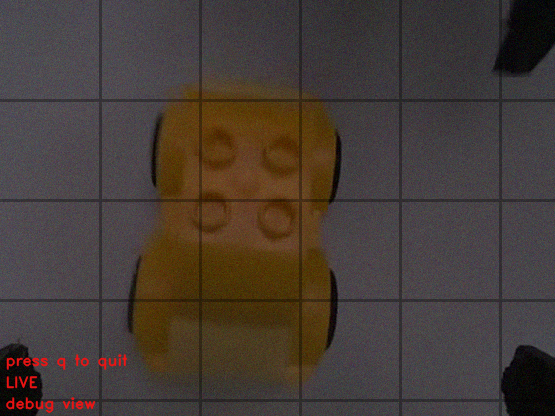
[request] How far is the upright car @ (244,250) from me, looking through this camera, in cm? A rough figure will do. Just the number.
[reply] 12
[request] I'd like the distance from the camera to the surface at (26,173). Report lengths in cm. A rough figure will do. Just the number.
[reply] 17
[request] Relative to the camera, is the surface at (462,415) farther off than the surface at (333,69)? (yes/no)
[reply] no
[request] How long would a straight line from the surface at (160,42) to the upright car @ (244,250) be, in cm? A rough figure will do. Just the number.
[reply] 11
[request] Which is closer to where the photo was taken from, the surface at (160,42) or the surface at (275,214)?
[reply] surface at (275,214)
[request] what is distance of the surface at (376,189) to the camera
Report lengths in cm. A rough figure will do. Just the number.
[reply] 18
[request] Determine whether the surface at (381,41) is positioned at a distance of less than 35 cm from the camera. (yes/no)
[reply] yes
